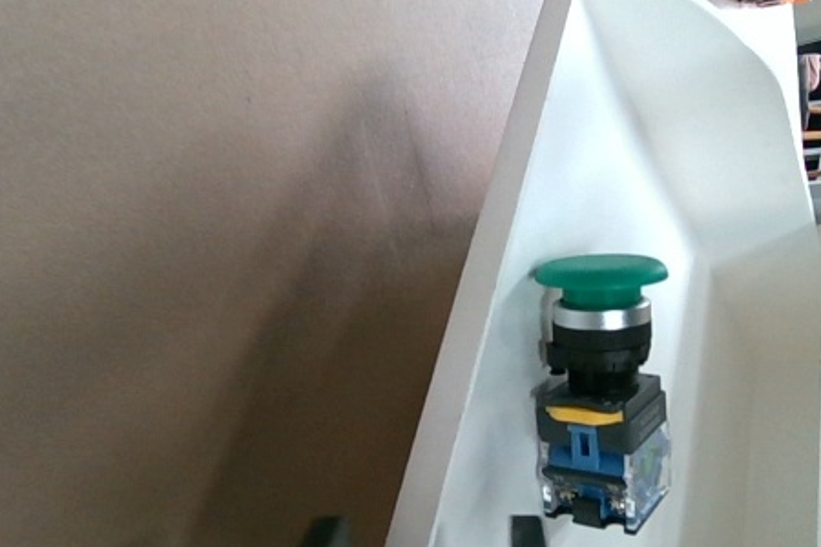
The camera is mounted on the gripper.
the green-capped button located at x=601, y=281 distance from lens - 0.19 metres.
